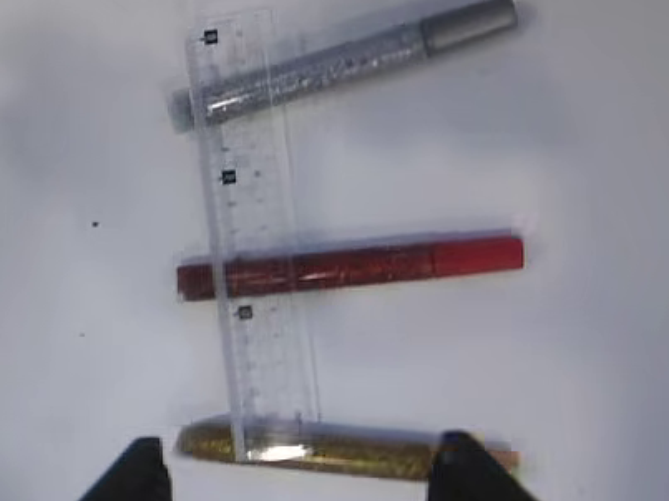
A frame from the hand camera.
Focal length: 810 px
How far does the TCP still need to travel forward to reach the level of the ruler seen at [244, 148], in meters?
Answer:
0.202
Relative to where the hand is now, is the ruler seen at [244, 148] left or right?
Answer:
left
